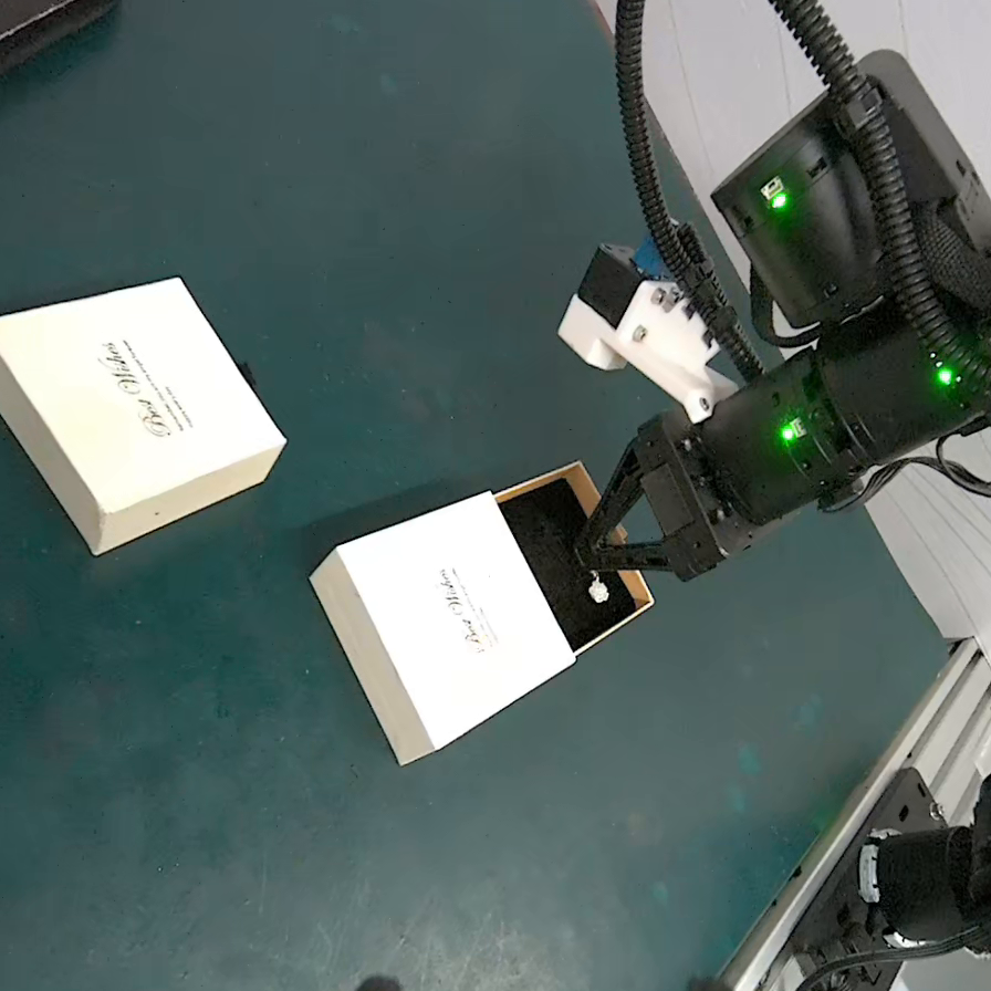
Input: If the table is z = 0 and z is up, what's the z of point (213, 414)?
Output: About 3.4cm
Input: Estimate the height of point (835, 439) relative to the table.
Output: About 17.6cm
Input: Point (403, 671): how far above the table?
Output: About 3.5cm
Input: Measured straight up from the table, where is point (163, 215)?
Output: About 0.0cm
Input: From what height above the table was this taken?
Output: About 31.0cm
